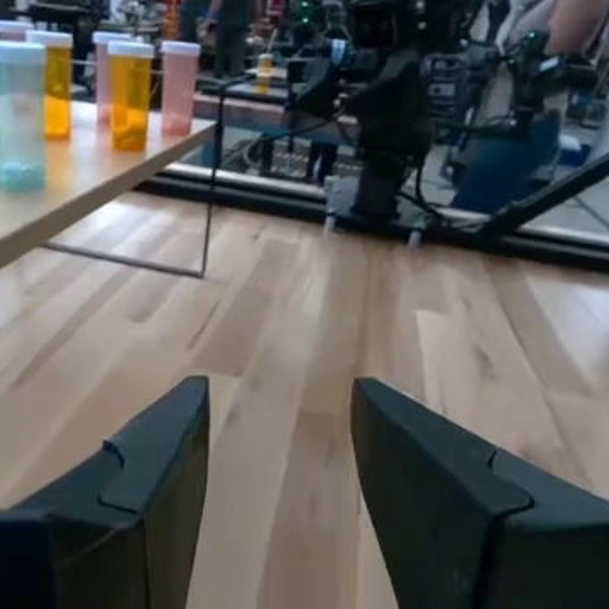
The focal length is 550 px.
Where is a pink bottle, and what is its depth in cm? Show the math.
Pixel: (178, 51)
Endpoints: (181, 43), (181, 134)
Span in pixels = 134 − 43 = 91 px
Real span ≈ 6.1 cm
Distance = focal length × real span / span in pixels = 550 × 6.1 / 91 = 36.9 cm
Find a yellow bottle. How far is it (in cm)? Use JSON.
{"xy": [58, 120], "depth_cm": 34.8}
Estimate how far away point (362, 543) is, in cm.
27.7
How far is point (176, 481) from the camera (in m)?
0.070
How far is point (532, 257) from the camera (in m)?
0.676
